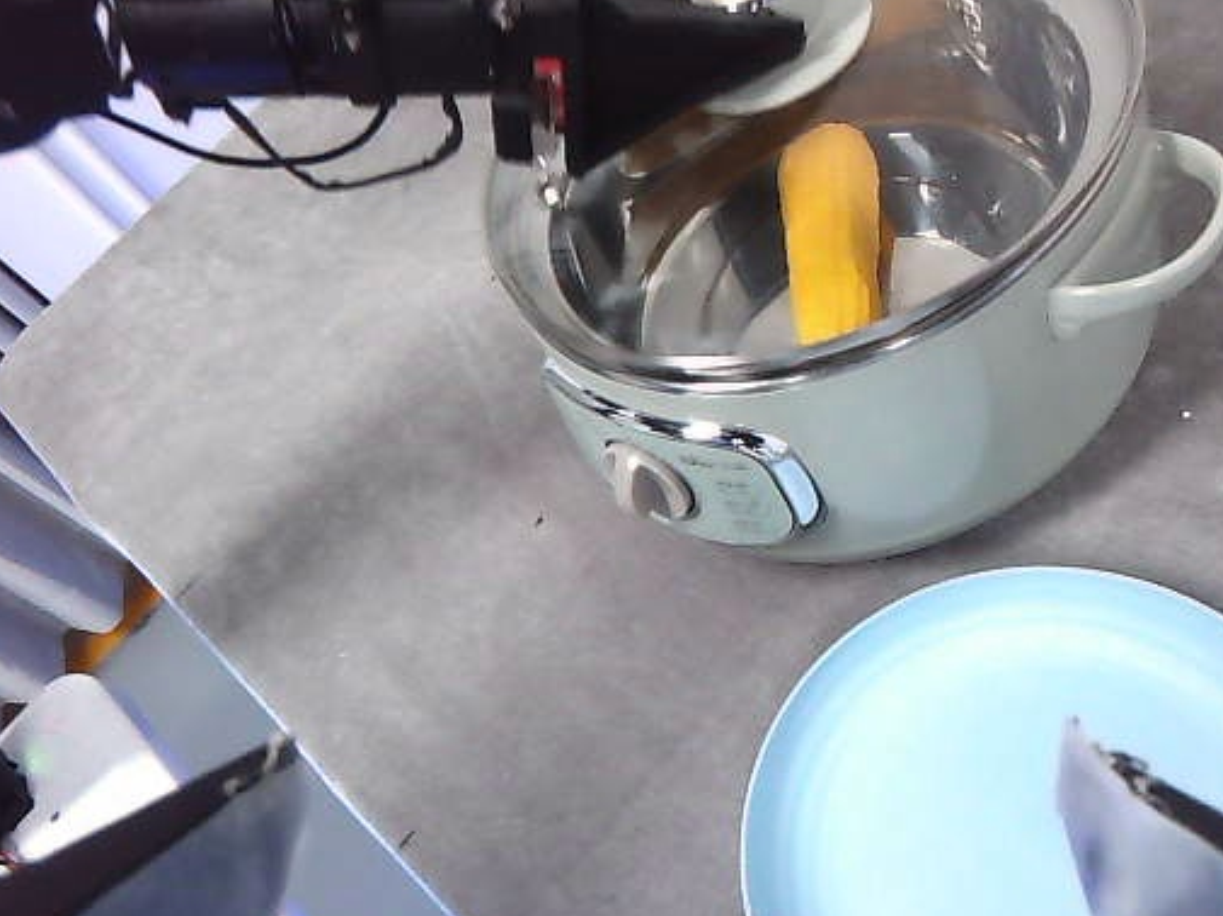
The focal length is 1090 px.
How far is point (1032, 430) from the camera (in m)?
0.38
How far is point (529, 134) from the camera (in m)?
0.34
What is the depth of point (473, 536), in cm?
54.0
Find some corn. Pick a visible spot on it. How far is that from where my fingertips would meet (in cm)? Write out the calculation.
Where the fingertips would meet: pixel (691, 766), depth ≈ 13.4 cm
Corn: pixel (836, 233), depth ≈ 44.1 cm
Ahead = object depth - fingertip depth = 44.1 - 13.4 = 30.7 cm
Right of the fingertips ≈ 5.8 cm
Down from the fingertips ≈ -15.6 cm
Total distance = sqrt(ahead^2 + right^2 + down^2) = sqrt(30.7^2 + 5.8^2 + (-15.6)^2) = 34.9 cm
